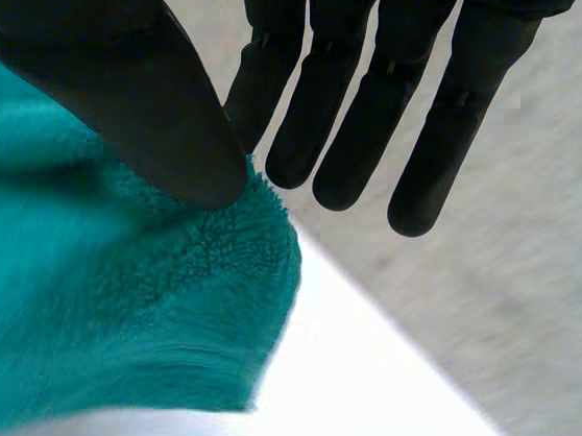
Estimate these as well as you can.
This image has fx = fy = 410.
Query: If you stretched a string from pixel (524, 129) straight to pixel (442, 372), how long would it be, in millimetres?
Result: Looks like 409 millimetres.
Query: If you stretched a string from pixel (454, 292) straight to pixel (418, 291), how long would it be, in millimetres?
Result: Looks like 57 millimetres.
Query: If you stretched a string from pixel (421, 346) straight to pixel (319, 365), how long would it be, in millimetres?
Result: Looks like 274 millimetres.
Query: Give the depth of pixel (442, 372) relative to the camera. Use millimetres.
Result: It's about 694 millimetres away.
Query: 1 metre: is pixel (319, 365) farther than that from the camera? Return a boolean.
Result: False
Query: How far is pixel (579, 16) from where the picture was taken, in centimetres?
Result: Roughly 55.2 centimetres from the viewpoint.
